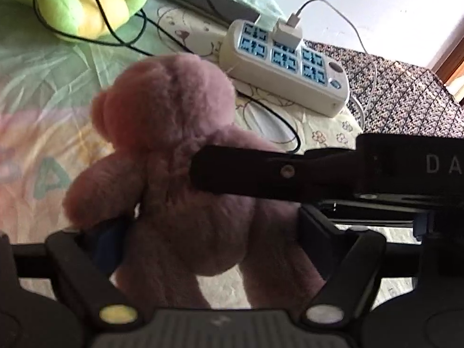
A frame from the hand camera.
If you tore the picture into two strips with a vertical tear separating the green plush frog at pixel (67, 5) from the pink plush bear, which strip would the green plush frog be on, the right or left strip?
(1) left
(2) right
1
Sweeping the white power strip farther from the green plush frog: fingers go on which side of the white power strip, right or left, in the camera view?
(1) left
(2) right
1
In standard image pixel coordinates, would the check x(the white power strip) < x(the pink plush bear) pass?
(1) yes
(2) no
2
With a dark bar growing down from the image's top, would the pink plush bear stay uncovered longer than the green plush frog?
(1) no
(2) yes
2
